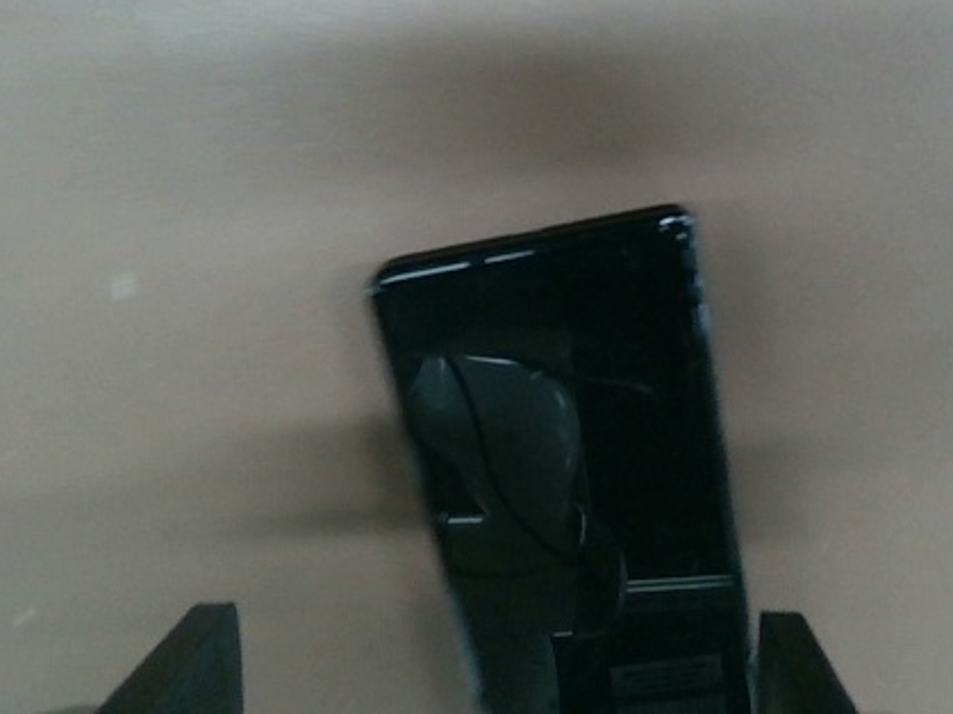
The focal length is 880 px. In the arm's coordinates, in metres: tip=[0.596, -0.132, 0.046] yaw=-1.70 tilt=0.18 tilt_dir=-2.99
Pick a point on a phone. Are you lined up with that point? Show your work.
Phone: pixel (547, 351)
Where the gripper would land: (507, 516)
Gap right in the picture ≈ 0.010 m
Gap up in the picture ≈ 0.041 m
Picture right, in the arm's axes = (cos(yaw), sin(yaw)) = (cos(-1.70), sin(-1.70)) = (-0.129, -0.992)
Picture up, in the arm's axes = (-sin(yaw), cos(yaw)) = (0.992, -0.129)
Move = gap right × picture right + gap up × picture up = 0.010 × (-0.129, -0.992) + 0.041 × (0.992, -0.129) = (0.039, -0.015) m
Goal = tip + move = (0.596, -0.132) + (0.039, -0.015) = (0.635, -0.147) m
Length of the move = √(0.039² + (-0.015)²) = 0.042 m
Lined up (within 0.02 m)? 0.042 ≥ 0.02, so no
